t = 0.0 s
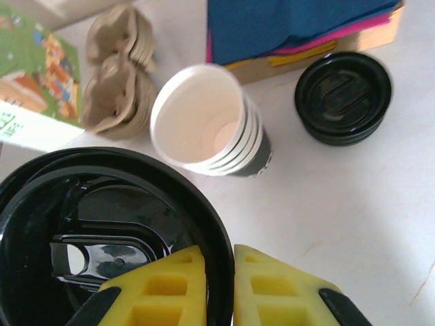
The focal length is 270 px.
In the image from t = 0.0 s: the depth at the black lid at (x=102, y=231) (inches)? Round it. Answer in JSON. {"answer_in": 4}
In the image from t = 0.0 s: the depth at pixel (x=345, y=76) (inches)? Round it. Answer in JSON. {"answer_in": 11}
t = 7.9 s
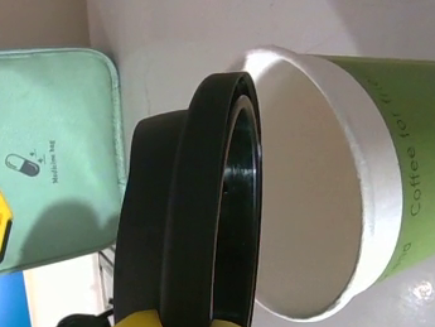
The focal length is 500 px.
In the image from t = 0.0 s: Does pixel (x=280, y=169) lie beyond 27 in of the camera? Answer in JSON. {"answer": false}
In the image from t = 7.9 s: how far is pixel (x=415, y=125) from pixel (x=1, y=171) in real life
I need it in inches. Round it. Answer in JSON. {"answer_in": 20}
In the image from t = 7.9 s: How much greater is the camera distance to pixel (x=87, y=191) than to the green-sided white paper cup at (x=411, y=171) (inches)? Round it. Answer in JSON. {"answer_in": 18}
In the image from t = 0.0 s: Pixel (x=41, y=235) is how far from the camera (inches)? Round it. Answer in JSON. {"answer_in": 4}
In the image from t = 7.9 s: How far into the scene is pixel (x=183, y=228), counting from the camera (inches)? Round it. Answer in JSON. {"answer_in": 3}
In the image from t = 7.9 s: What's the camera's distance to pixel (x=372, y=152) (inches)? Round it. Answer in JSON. {"answer_in": 5}
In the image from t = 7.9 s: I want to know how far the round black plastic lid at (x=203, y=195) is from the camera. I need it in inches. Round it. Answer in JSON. {"answer_in": 3}
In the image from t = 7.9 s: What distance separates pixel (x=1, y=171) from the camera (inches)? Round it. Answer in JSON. {"answer_in": 21}
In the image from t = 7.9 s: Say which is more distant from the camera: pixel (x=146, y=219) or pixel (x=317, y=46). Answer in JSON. {"answer": "pixel (x=317, y=46)"}
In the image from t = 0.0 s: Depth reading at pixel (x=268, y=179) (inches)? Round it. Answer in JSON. {"answer_in": 14}
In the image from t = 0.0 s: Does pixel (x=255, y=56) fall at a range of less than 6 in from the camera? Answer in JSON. {"answer": false}
